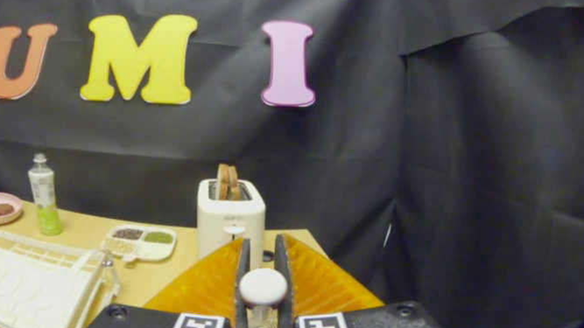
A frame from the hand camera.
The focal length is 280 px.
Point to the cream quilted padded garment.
This image doesn't seem to have a cream quilted padded garment in it.
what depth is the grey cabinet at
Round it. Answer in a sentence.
I can't see the grey cabinet here.
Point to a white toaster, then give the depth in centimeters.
column 230, row 214, 47 cm
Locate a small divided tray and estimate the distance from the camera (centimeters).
column 142, row 240, 55 cm
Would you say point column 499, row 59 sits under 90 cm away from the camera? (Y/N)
Y.
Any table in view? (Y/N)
Y.
